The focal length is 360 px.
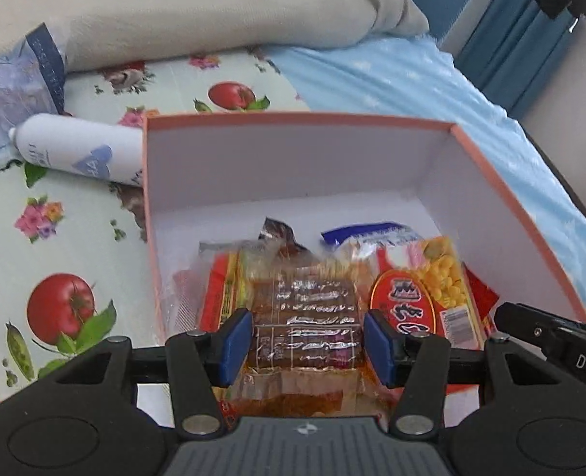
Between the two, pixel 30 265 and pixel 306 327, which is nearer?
pixel 306 327

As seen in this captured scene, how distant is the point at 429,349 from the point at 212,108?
0.446 metres

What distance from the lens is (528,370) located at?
0.246 feet

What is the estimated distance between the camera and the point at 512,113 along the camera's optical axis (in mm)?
1945

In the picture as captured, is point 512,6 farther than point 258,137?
Yes

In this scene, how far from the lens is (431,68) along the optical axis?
0.769 meters

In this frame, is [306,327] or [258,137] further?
[258,137]

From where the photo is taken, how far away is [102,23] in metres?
0.414

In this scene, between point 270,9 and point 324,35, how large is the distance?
0.131 metres

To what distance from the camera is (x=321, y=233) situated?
0.381 meters

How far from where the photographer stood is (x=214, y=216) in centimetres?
36.6

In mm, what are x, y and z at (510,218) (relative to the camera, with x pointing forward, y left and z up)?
(327, -225, 20)

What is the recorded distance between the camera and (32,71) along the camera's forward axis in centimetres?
30.4

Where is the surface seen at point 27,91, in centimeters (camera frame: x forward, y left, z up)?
(30.3, 30.5, 16.4)

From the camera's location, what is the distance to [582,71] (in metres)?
1.461

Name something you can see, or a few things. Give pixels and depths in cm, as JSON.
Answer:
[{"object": "white bottle", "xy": [77, 152], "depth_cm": 31.5}, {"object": "floral sheet", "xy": [43, 229], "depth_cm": 30.4}]

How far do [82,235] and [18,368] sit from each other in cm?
14.6

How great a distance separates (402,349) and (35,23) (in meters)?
0.619
